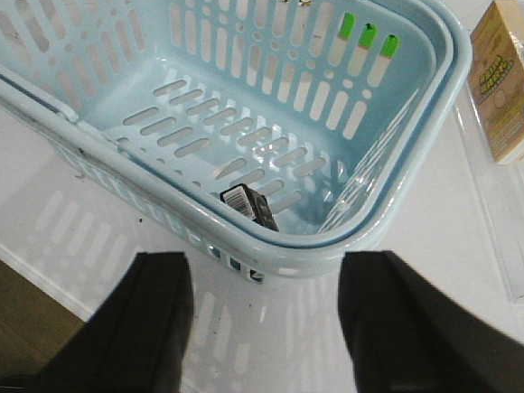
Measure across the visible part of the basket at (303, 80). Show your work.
Actual size ≈ 23.8 cm
Opposite edges: (25, 121), (442, 121)
Size in the image = 442 - 25 = 417 px
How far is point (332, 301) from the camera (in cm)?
39.2
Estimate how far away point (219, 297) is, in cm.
38.5
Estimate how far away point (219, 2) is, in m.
0.41
